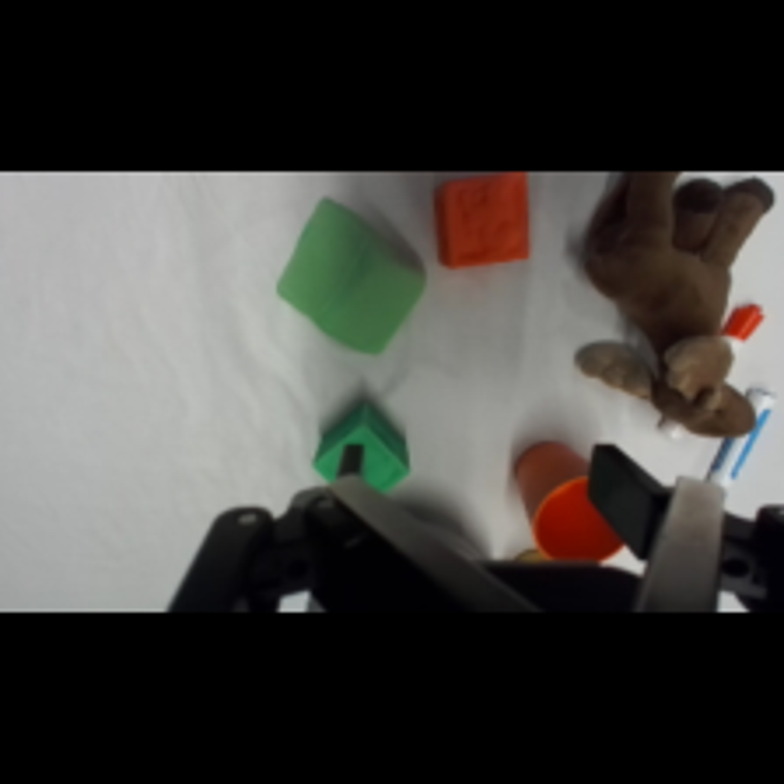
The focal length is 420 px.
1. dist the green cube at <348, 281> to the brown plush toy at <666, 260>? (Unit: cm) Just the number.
21.7
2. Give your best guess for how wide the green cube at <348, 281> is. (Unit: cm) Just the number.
9.7
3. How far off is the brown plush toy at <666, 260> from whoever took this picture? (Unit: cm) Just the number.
28.6
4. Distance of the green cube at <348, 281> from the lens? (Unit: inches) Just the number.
11.6
